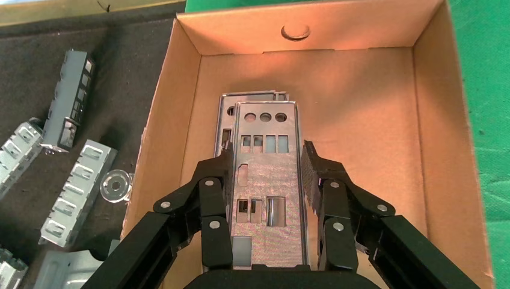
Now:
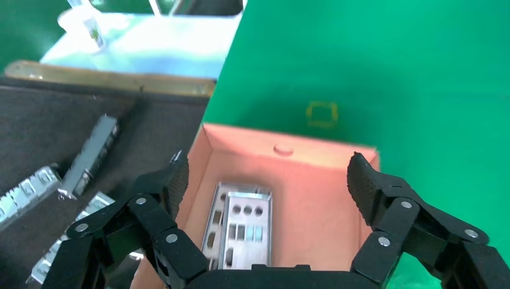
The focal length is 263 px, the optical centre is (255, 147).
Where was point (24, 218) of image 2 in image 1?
[21, 181]
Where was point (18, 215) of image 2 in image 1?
[13, 179]
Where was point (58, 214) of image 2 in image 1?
[53, 170]
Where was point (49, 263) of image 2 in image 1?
[55, 222]
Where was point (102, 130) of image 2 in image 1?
[73, 68]
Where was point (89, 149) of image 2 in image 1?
[64, 92]
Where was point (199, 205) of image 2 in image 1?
[198, 128]
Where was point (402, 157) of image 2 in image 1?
[470, 11]
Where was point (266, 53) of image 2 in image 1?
out of view
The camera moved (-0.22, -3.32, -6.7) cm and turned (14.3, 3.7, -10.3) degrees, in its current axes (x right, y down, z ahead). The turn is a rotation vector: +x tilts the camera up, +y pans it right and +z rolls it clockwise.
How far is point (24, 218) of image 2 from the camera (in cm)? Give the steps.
Same point in image 1: (21, 181)
Lens distortion: small
Corrected for the turn = (21, 181) rotated by (-14.3, -3.7, 10.3) degrees = (-32, 205)
Disparity in x = -32 − 24 = -56 px
Pixels from centre = -32 − 255 = -287 px
Depth = (focal length × move right − pixels from centre × move ahead) / disparity = (263 × (-0.22) − (-287) × (-6.7)) / (-56) = (-57.86 − 1922.9) / (-56) = -1980.76 / (-56) = 35.4 cm
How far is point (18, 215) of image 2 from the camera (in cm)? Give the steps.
Same point in image 1: (13, 179)
Lens distortion: small
Corrected for the turn = (13, 179) rotated by (-14.3, -3.7, 10.3) degrees = (-41, 201)
Disparity in x = -41 − 18 = -59 px
Pixels from centre = -41 − 255 = -296 px
Depth = (focal length × move right − pixels from centre × move ahead) / disparity = (263 × (-0.22) − (-296) × (-6.7)) / (-59) = (-57.86 − 1983.2) / (-59) = -2041.06 / (-59) = 34.6 cm
